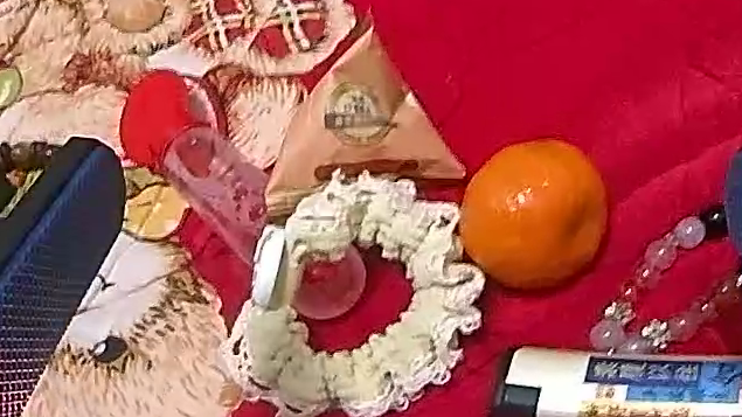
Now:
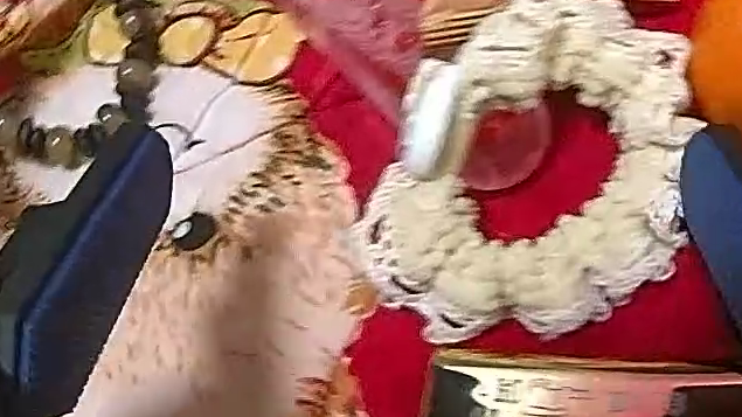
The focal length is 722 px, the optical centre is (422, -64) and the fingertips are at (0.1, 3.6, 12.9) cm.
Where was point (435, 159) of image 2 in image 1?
[273, 295]
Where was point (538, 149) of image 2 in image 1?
[356, 288]
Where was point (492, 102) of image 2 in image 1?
[311, 255]
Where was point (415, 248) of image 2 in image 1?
[263, 357]
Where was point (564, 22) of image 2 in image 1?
[364, 199]
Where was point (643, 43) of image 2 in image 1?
[424, 212]
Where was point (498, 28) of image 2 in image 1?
[315, 204]
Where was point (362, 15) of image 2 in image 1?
[227, 191]
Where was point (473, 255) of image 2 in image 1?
[305, 362]
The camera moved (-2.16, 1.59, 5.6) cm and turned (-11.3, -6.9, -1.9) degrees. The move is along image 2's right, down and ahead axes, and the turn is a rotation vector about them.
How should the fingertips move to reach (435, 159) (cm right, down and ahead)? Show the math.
In image 1: (273, 295)
Lens distortion: too large to triangulate
Depth ≈ 12.4 cm
Right of the camera ≈ 0.2 cm
Down from the camera ≈ 4.0 cm
From the fingertips = (right, down, depth) − fingertips = (0.2, 4.0, 12.4) − (0.1, 3.6, 12.9) = (0.1, 0.4, -0.5) cm
Would closing now pinch that exact spot? yes
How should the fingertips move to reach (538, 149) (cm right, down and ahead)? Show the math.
In image 1: (356, 288)
Lens distortion: too large to triangulate
Depth ≈ 14.1 cm
Right of the camera = (x − centre x) × depth ÷ focal length = (538 − 422) × 14.1 ÷ 722 = 2.3 cm
Down from the camera = (y − centre y) × depth ÷ focal length = (149 − (-64)) × 14.1 ÷ 722 = 4.2 cm
From the fingertips = (right, down, depth) − fingertips = (2.3, 4.2, 14.1) − (0.1, 3.6, 12.9) = (2.2, 0.6, 1.2) cm
Would closing now pinch that exact spot? maybe
